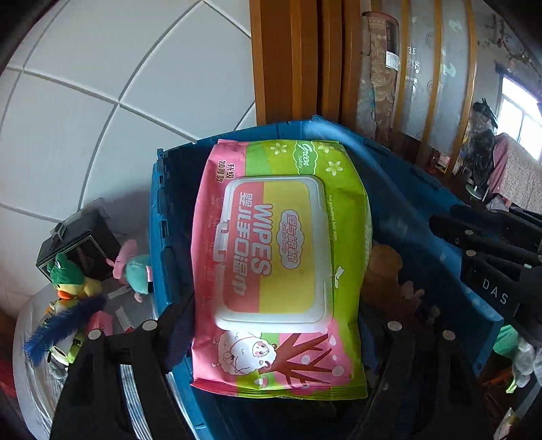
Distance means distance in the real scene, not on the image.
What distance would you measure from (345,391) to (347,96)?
36.53 inches

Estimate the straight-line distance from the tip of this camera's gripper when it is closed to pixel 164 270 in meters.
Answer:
0.090

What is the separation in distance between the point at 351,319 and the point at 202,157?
0.431 metres

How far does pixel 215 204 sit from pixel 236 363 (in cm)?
8.2

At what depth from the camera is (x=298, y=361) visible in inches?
3.13

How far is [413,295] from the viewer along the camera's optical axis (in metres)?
0.306

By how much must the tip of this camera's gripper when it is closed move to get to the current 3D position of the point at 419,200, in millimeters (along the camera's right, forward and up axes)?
(248, 148, 82)

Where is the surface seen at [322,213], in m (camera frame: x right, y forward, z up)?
(0.026, 0.102, 0.008)

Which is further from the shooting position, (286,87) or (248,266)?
(286,87)

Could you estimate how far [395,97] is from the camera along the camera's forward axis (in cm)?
85.3

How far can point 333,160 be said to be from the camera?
0.119 metres

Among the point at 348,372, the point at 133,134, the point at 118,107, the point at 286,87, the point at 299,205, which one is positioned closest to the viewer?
the point at 348,372

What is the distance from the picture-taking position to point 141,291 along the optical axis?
1.352ft

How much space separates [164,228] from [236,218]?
0.411ft

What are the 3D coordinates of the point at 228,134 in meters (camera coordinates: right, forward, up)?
(-0.090, 0.415, 0.207)

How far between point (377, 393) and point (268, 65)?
697 millimetres

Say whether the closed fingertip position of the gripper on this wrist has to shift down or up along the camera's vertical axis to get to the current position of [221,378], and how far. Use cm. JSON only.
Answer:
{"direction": "down", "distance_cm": 3.6}

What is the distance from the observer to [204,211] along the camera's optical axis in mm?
109

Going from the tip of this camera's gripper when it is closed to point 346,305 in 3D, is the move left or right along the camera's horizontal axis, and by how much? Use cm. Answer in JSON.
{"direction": "right", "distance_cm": 3.5}

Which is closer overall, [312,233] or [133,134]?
[312,233]

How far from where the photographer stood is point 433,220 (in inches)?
5.04

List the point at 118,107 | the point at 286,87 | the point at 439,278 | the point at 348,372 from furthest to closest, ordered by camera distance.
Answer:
the point at 286,87 → the point at 118,107 → the point at 439,278 → the point at 348,372

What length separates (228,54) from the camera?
479mm

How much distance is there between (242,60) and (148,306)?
2.575 feet

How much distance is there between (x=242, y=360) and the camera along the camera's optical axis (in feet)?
0.268

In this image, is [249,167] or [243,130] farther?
[243,130]

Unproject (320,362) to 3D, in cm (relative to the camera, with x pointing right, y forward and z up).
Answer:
(2.3, 7.8, -6.0)
